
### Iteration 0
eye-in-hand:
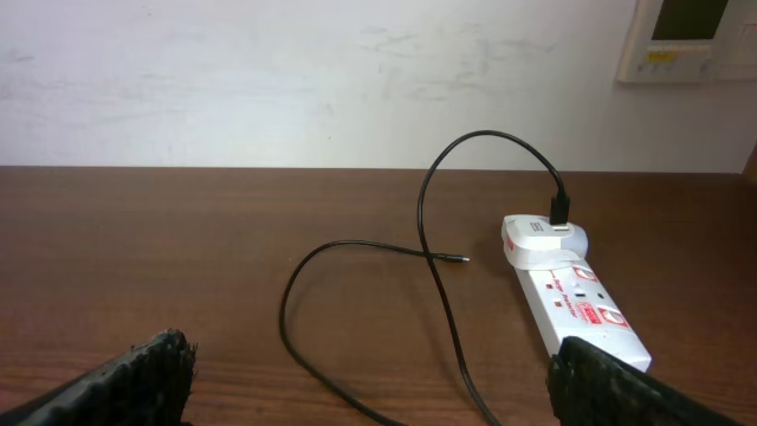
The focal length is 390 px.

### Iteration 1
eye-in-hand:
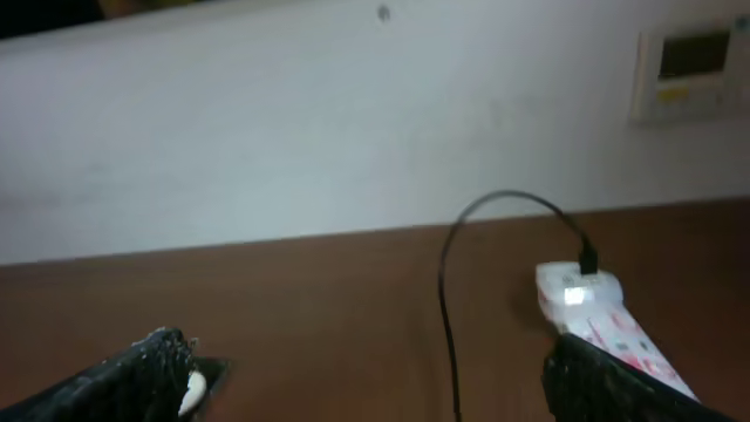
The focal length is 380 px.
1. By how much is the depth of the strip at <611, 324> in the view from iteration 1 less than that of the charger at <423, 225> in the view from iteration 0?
3.7 inches
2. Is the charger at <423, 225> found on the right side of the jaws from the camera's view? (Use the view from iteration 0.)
yes
